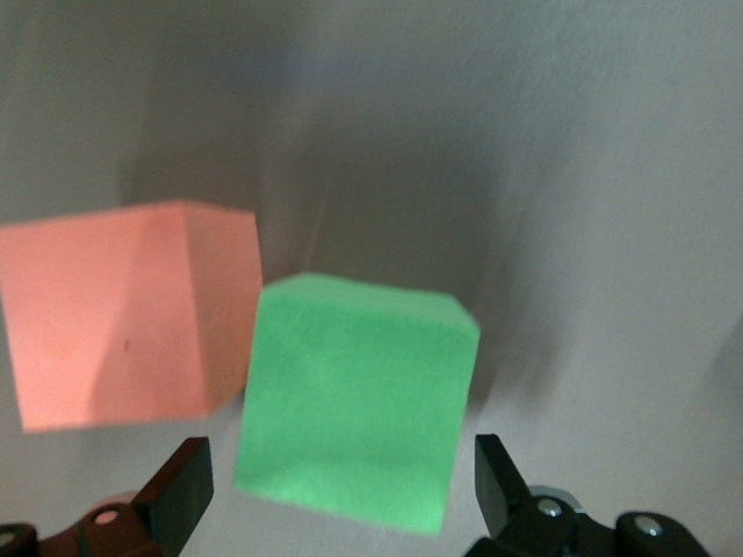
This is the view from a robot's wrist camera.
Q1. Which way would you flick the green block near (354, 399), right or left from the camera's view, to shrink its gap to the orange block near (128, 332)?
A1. left

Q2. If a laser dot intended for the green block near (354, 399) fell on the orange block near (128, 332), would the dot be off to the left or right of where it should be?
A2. left

